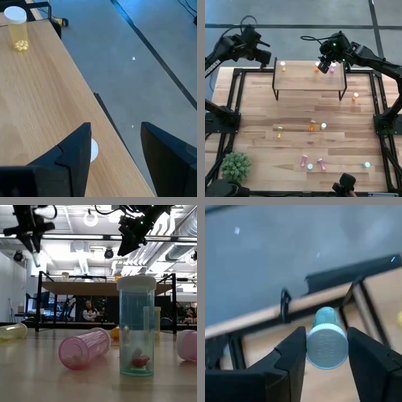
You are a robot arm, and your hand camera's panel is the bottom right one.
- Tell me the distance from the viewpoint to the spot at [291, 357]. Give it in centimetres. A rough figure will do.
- Estimated at 7 cm.
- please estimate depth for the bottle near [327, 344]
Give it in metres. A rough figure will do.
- The camera is 0.10 m from the bottle near [327, 344].
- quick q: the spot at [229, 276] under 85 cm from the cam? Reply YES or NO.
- NO
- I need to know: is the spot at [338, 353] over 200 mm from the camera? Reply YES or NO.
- NO
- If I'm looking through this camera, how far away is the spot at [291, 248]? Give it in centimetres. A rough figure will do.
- Approximately 141 cm.
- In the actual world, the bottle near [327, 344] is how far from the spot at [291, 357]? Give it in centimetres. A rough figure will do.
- Roughly 4 cm.
